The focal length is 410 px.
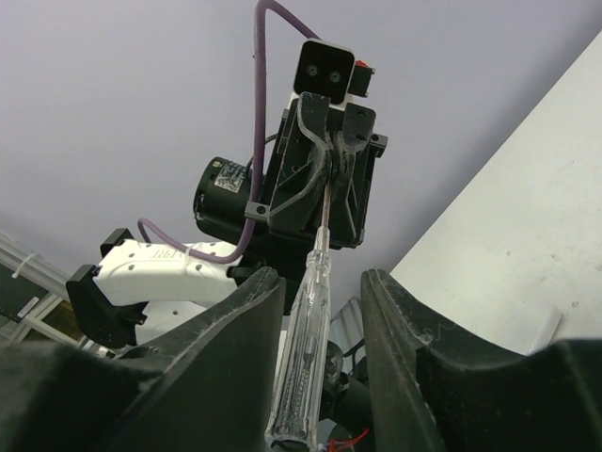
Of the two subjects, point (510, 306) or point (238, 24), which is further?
point (238, 24)

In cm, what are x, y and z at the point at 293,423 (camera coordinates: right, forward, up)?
(-0.2, 11.1, -5.3)

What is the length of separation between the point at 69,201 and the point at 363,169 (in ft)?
2.125

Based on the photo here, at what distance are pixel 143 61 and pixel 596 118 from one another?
2.274 ft

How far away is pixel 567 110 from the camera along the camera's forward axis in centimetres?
61.1

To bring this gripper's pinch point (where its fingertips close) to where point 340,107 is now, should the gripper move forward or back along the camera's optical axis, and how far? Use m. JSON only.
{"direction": "forward", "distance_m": 0.164}

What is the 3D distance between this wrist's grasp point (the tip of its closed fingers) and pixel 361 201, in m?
0.143

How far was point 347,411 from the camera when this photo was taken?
534mm

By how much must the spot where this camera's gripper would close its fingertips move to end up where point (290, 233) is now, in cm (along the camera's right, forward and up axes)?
(-1.4, 11.4, 1.3)

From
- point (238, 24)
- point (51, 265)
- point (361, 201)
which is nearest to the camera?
point (361, 201)

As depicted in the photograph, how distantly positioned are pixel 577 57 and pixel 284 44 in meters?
0.535

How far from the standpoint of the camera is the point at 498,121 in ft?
2.423

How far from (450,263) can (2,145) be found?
2.504ft

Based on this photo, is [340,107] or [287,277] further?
[287,277]

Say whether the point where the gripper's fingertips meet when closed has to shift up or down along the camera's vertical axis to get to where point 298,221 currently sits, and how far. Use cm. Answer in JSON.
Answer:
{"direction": "up", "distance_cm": 2.1}

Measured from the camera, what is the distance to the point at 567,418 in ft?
0.096

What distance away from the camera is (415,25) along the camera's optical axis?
26.93 inches

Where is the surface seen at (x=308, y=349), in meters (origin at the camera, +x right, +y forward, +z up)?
(0.003, 0.127, -0.038)

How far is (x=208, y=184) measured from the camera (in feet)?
1.139

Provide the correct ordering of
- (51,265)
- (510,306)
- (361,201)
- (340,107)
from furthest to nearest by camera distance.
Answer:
(51,265), (510,306), (340,107), (361,201)

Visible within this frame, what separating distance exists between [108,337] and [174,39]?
1.520 ft

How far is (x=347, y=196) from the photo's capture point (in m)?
0.266

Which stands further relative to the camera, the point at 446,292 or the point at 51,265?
the point at 51,265

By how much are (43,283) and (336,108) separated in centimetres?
70.9

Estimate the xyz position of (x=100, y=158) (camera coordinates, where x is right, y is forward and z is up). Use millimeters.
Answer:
(-344, 724, 116)

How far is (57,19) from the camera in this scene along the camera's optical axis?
65.0 centimetres

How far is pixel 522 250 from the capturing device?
0.512 metres
